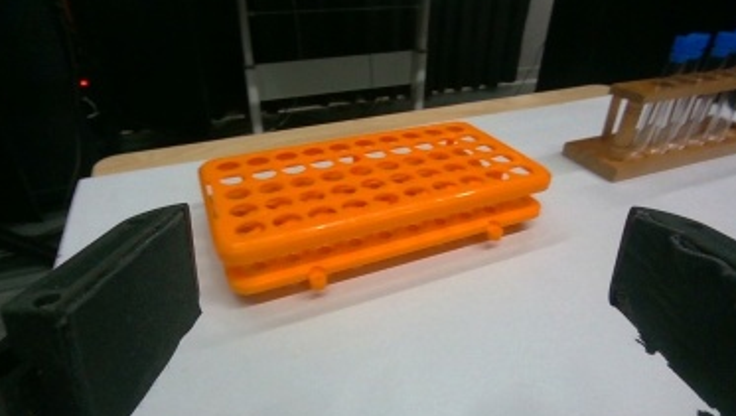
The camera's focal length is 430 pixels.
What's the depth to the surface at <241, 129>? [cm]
Its depth is about 213.3 cm.

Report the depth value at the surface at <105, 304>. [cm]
The camera is 6.2 cm from the surface at <105, 304>.

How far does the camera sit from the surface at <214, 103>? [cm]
About 217.2 cm from the camera.

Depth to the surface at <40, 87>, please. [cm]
The depth is 114.8 cm.

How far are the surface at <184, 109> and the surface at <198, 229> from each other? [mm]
Just about 1517 mm.

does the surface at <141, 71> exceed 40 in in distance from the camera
yes

